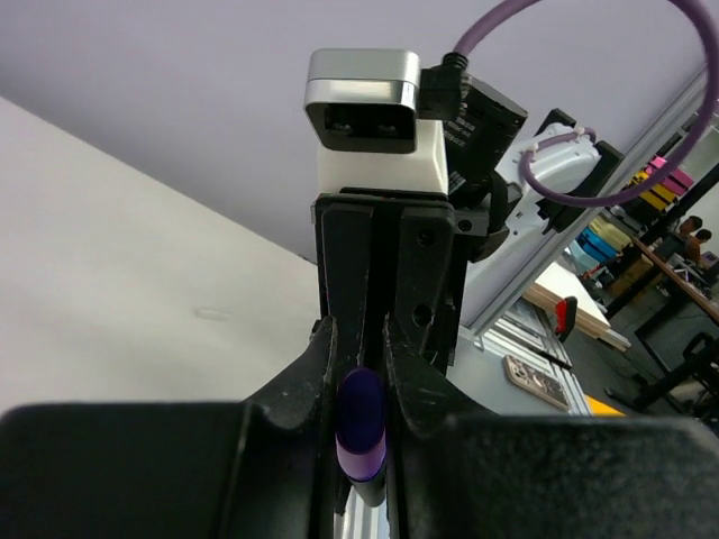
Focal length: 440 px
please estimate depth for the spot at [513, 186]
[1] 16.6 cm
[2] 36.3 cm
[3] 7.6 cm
2
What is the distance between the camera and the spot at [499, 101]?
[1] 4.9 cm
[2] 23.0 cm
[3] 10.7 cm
2
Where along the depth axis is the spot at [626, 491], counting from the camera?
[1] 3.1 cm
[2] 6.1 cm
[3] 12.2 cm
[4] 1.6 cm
1
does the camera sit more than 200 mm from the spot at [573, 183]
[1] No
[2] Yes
2
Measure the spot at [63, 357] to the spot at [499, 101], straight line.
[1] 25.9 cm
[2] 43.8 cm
2
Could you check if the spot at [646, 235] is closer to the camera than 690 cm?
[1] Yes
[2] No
1
